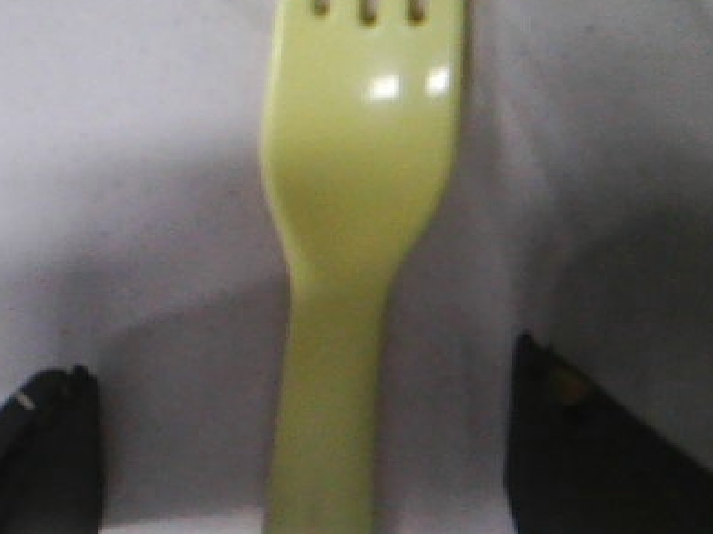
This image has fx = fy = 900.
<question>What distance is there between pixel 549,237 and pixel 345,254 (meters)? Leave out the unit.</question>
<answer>0.026</answer>
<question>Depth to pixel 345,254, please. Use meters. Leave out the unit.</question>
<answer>0.119</answer>
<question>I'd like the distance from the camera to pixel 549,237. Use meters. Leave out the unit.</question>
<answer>0.118</answer>
